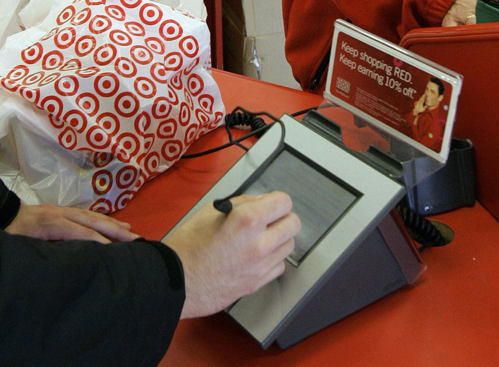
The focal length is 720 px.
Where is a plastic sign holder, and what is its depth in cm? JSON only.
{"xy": [394, 94], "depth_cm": 71.8}
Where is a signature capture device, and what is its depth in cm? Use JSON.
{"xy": [335, 203], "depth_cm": 71.0}
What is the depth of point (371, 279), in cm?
74.4
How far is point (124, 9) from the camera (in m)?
0.93
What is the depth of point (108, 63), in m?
0.88
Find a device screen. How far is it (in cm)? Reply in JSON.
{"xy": [306, 196], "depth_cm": 72.8}
